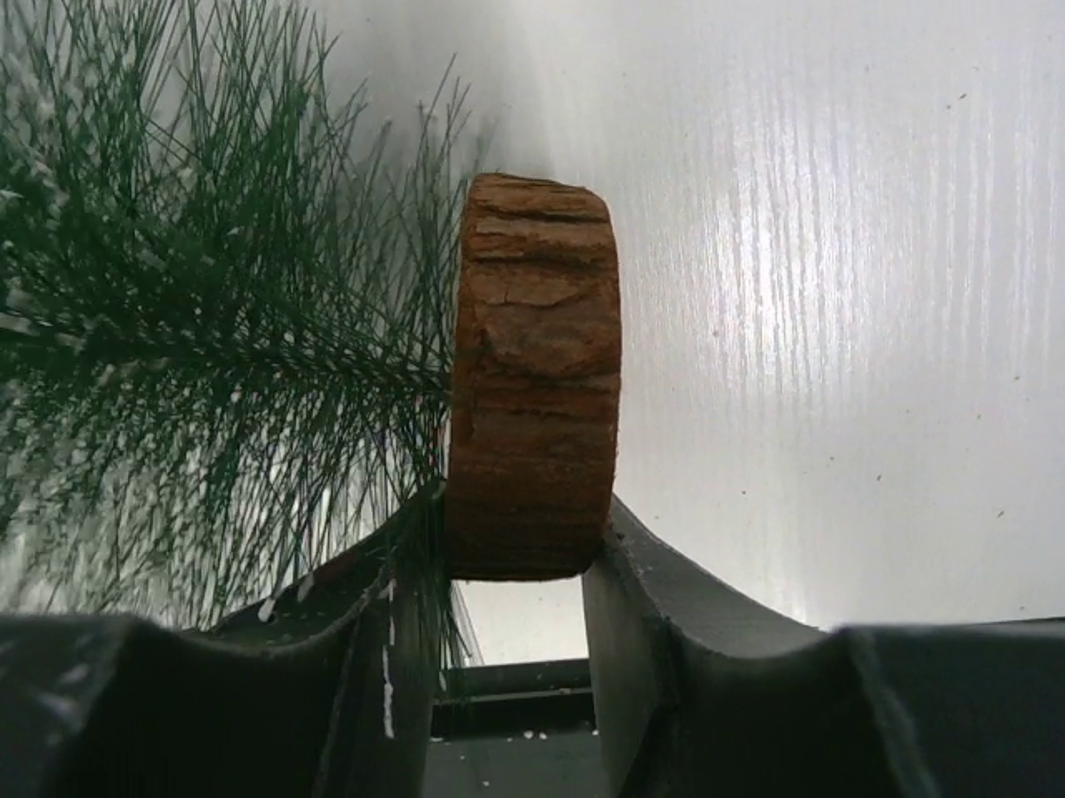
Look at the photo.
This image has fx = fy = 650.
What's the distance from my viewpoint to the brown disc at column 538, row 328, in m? 0.114 meters
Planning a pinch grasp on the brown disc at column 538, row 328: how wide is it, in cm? 2.9 centimeters
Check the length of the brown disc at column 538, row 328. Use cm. 8.5 centimeters
